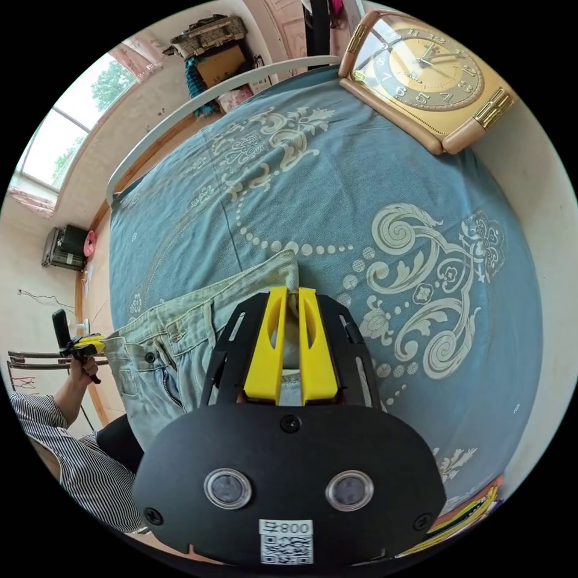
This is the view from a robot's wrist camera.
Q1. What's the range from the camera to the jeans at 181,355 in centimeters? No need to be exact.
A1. ~21 centimetres

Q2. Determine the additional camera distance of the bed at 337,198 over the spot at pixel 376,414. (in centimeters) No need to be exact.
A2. ~15 centimetres

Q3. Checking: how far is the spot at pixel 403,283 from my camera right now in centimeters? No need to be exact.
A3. ~17 centimetres

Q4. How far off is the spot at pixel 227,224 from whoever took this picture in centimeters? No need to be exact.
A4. ~23 centimetres

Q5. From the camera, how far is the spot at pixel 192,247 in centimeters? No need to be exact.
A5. ~24 centimetres

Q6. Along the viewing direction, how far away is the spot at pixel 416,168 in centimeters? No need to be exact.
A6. ~18 centimetres

